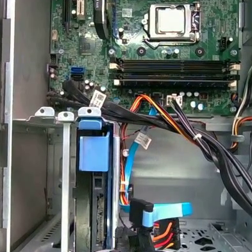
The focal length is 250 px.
pixel column 87, row 211 distance to camera	19.2 centimetres
measured distance pixel column 156, row 62 to the disk at column 98, row 219	21.2 centimetres
the disk at column 98, row 219 distance to camera	19.3 centimetres
